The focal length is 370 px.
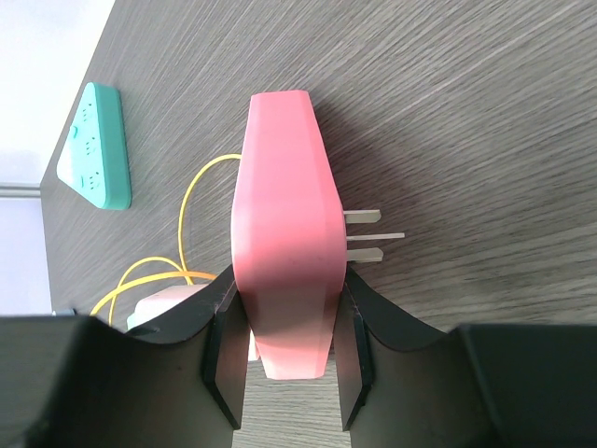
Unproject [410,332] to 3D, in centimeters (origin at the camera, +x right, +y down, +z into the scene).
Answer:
(2.3, 2.2, 7.5)

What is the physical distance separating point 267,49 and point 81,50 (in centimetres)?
41.9

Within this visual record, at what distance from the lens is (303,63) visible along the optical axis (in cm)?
21.3

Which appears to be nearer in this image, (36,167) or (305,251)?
(305,251)

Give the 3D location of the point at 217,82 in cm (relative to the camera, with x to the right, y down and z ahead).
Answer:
(-6.3, -10.8, 27.9)

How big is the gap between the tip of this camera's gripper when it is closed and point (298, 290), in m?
0.046

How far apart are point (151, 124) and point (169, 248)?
0.422 ft

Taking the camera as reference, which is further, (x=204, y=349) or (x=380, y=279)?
(x=380, y=279)

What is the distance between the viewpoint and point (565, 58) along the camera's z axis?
12.4 centimetres

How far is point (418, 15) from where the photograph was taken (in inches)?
6.36

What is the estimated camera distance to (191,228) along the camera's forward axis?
31.8 cm

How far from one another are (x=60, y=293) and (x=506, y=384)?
0.856 m

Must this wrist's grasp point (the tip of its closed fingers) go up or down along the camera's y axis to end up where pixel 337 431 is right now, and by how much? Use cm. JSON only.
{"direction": "down", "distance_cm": 10.0}

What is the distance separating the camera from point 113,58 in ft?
1.468

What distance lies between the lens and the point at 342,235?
0.099 m

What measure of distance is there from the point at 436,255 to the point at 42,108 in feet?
2.300

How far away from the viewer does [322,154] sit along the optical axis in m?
0.124

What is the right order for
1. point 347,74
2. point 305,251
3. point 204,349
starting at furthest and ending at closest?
point 347,74 > point 305,251 > point 204,349

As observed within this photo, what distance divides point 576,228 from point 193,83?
11.21 inches

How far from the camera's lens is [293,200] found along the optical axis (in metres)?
0.100

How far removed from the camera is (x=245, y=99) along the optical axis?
0.255 meters

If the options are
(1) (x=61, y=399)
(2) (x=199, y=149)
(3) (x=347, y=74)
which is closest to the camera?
(1) (x=61, y=399)

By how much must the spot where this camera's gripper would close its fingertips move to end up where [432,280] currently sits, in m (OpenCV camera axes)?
(0.061, 0.007, 0.011)

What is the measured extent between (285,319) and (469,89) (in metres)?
0.116

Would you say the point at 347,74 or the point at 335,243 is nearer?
the point at 335,243

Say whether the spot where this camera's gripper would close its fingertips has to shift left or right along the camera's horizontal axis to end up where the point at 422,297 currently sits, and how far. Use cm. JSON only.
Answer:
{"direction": "right", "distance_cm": 5.8}

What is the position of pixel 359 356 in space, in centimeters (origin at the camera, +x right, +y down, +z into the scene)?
(1.3, 2.9, 8.0)
